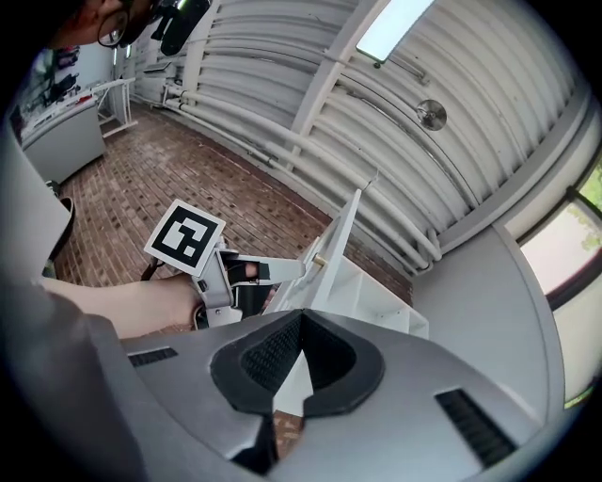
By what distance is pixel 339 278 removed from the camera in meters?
0.773

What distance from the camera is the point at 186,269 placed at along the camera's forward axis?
10.8 cm

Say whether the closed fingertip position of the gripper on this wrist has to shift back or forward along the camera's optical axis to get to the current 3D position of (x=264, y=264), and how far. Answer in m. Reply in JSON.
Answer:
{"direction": "forward", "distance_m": 0.060}

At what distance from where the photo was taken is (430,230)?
129.8 cm

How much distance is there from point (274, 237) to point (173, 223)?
0.830 meters

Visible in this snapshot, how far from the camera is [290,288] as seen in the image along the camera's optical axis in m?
0.471

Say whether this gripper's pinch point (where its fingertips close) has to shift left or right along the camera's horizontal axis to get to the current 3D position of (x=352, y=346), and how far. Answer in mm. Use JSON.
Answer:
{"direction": "right", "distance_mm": 31}

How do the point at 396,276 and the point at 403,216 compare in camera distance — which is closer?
the point at 403,216

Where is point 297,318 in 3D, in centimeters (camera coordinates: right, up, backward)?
(-0.3, -5.8, -9.5)

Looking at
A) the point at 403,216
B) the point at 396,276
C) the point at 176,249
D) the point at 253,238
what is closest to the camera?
the point at 176,249

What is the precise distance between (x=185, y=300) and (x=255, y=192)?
110.0 centimetres

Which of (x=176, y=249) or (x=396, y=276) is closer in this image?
(x=176, y=249)

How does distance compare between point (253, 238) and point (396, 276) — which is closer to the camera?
point (253, 238)

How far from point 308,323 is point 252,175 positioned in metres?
1.354

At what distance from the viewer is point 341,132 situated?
112.0cm

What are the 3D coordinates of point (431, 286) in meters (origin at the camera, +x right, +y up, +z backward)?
(1.340, -0.501, -1.137)

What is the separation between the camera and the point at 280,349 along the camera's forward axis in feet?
0.249

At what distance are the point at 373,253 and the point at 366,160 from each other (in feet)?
3.040

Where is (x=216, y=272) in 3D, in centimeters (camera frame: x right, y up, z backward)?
(-8.3, -3.3, -12.4)

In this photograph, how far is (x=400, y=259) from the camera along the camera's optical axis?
1.255m

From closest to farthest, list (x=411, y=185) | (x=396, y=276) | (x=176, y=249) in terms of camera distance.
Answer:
1. (x=176, y=249)
2. (x=411, y=185)
3. (x=396, y=276)

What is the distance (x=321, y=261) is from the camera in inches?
9.96

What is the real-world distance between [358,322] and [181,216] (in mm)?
185

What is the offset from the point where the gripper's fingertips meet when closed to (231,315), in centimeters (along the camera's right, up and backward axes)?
(-7.3, -3.4, -3.3)

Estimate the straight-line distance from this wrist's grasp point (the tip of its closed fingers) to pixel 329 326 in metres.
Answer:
0.037

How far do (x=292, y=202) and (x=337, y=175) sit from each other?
1.768ft

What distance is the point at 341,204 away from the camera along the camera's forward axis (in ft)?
4.081
